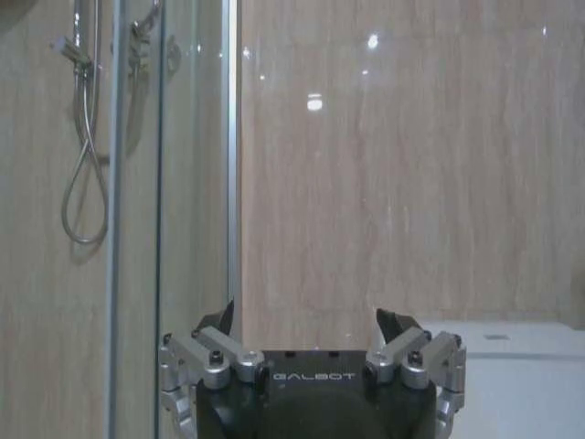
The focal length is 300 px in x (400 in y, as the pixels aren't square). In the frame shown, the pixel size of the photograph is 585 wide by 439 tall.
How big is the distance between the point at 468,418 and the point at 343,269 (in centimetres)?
41.2

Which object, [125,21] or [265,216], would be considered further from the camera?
[265,216]

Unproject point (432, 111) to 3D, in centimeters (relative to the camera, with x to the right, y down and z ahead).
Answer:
(39.9, -23.8, 82.6)

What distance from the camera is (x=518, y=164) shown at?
2.526 feet

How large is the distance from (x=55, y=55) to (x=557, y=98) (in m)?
1.48

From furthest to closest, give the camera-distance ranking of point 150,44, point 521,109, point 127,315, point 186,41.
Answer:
point 521,109
point 186,41
point 150,44
point 127,315

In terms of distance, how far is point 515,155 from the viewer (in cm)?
77.3

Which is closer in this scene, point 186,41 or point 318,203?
point 186,41

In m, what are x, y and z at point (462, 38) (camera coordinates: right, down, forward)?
(0.491, -0.399, 0.838)

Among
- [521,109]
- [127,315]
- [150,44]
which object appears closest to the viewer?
[127,315]

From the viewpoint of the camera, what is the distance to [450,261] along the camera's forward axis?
2.552 feet

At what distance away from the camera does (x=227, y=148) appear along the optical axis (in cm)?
82.8

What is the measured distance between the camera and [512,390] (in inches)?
17.47

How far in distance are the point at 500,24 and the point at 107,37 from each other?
45.33 inches

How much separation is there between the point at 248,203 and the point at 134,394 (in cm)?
51.8

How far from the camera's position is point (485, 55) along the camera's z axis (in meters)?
0.82

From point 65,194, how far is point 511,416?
3.717 ft

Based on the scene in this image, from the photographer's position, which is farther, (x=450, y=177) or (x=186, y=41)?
(x=450, y=177)

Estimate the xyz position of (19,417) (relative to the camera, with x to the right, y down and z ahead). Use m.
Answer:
(-0.763, 0.409, 0.833)

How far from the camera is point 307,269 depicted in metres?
0.82

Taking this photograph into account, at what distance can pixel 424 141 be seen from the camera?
821 mm

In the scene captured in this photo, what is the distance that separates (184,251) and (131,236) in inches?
5.68

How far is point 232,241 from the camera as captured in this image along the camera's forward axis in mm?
804
